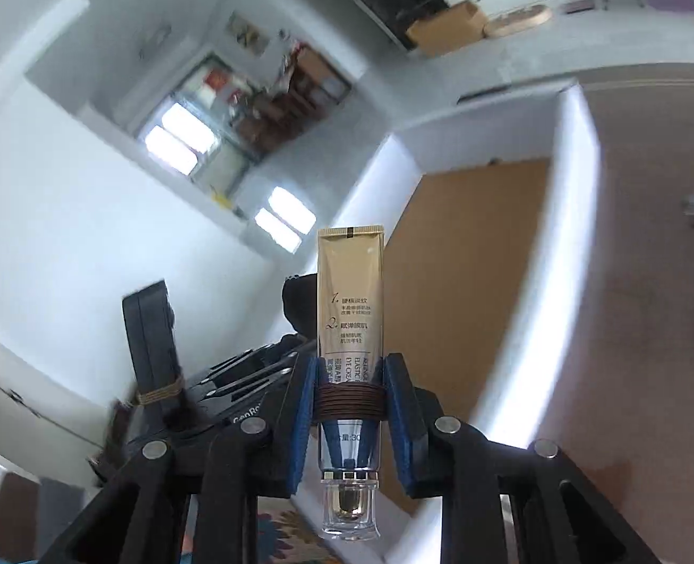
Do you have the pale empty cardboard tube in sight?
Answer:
No.
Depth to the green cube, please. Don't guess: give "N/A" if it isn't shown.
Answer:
N/A
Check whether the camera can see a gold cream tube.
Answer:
Yes.
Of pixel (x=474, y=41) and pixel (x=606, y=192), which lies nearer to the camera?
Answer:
Pixel (x=606, y=192).
